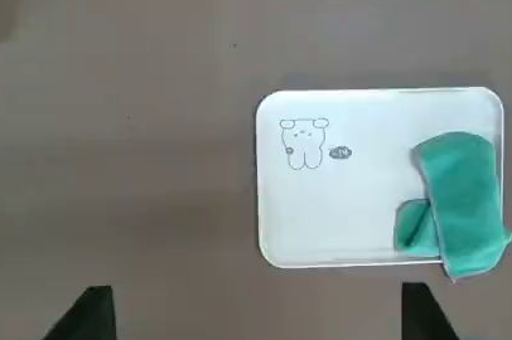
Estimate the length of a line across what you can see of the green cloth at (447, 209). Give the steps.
Actual size ≈ 17.4 cm
Endpoints: (434, 138), (461, 277)
Apparent size = √((461 − 434)² + (277 − 138)²) = 142 px
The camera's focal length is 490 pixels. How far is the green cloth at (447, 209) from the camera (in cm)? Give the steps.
Depth = focal length × actual size ÷ apparent size = 490 × 17.4 ÷ 142 = 60.0 cm
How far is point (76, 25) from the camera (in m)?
0.585
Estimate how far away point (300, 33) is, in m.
0.597
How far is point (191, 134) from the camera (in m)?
0.599
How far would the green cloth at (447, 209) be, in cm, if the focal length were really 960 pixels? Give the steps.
Depth = focal length × actual size ÷ apparent size = 960 × 17.4 ÷ 142 = 117.6 cm
